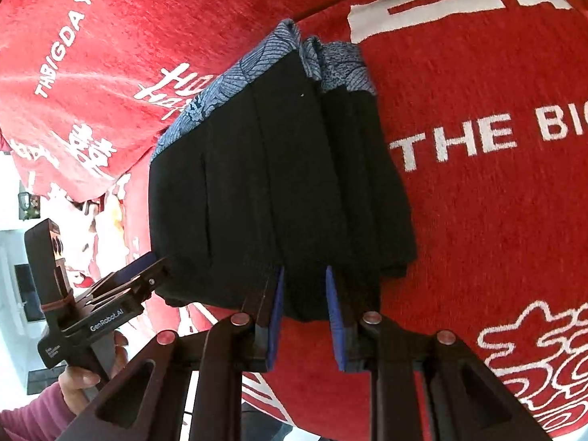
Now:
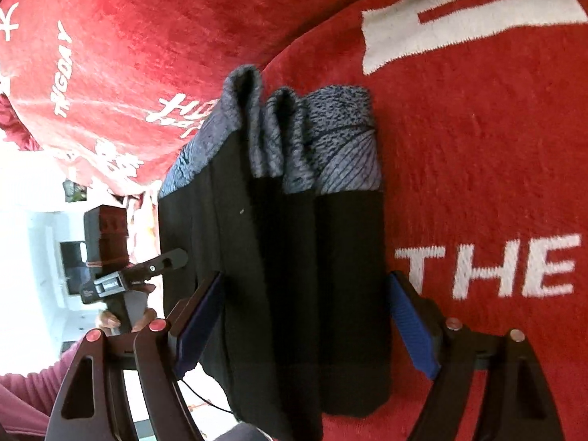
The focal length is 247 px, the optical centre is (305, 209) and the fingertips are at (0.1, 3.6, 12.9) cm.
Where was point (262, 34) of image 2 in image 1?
[276, 14]
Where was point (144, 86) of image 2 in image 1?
[153, 54]
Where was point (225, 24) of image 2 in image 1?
[254, 1]
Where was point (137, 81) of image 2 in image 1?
[148, 48]
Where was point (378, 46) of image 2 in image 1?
[361, 27]
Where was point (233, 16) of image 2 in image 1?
out of view
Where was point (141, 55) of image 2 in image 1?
[166, 20]
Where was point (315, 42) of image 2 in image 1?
[316, 23]
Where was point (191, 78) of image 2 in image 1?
[203, 47]
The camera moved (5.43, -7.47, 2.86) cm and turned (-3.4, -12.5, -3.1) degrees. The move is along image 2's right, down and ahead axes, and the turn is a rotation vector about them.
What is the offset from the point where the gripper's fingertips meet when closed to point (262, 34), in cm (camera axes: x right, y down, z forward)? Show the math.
In image 1: (276, 14)
Lens distortion: significant, but it mostly cancels in the depth
With the camera's turn undone = (276, 14) rotated by (3.4, 12.5, 3.1) degrees = (342, -12)
Parallax in x = 342 - 262 = 80 px
Pixels from centre = 342 - 305 = 37 px
Depth = (focal length * move right - pixels from centre * move ahead) / parallax = (247 * 5.43 - 37 * 2.86) / 80 = (1341.21 - 105.82) / 80 = 1235.39 / 80 = 15.4 cm
Right of the camera ≈ -3.3 cm
Down from the camera ≈ -13.5 cm
Offset = (right, down, depth) - fingertips = (-3.3, -13.5, 15.4) - (0.1, 3.6, 12.9) = (-3.4, -17.1, 2.5) cm
Between the fingers? no
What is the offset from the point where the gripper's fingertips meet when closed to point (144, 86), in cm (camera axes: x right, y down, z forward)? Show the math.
In image 1: (153, 54)
Lens distortion: significant, but it mostly cancels in the depth
With the camera's turn undone = (153, 54) rotated by (3.4, 12.5, 3.1) degrees = (223, 43)
Parallax in x = 223 - 144 = 79 px
Pixels from centre = 223 - 305 = -82 px
Depth = (focal length * move right - pixels from centre * move ahead) / parallax = (247 * 5.43 - (-82) * 2.86) / 79 = (1341.21 - (-234.52)) / 79 = 1575.73 / 79 = 19.9 cm
Right of the camera ≈ -17.1 cm
Down from the camera ≈ -13.1 cm
Offset = (right, down, depth) - fingertips = (-17.1, -13.1, 19.9) - (0.1, 3.6, 12.9) = (-17.2, -16.7, 7.0) cm
Between the fingers? no
